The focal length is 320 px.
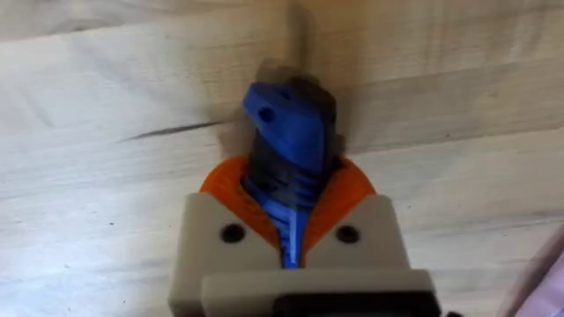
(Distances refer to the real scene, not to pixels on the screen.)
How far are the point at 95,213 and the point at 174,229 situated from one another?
0.173ft

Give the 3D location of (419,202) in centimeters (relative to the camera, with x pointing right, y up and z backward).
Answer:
(9.6, -3.5, -23.3)

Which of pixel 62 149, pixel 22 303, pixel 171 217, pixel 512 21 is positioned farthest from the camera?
pixel 22 303

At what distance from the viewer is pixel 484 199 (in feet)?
0.769

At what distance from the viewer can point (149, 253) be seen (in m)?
0.244

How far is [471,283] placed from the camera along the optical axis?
288 millimetres

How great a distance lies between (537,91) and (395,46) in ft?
0.309

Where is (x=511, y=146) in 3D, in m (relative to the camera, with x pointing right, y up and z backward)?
(0.147, 0.005, -0.210)

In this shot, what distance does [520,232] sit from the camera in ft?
0.838

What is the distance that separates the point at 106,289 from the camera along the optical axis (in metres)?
0.263

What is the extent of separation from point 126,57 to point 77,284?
199mm

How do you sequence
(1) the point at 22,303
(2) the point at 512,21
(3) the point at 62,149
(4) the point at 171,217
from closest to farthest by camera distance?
(2) the point at 512,21
(3) the point at 62,149
(4) the point at 171,217
(1) the point at 22,303

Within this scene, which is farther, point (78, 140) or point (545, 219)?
point (545, 219)

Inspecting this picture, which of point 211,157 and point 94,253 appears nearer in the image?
point 211,157

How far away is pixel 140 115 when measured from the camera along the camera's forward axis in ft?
0.604

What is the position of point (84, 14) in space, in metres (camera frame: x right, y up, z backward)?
(-0.097, 0.067, -0.155)

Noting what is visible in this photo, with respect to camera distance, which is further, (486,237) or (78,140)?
(486,237)

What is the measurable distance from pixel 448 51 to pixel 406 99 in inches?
1.27

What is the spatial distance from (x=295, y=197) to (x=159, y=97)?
93mm

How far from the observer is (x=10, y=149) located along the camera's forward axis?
191 mm

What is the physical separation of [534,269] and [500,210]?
0.093 meters

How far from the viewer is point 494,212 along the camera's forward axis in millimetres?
242

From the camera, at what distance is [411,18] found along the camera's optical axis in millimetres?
164
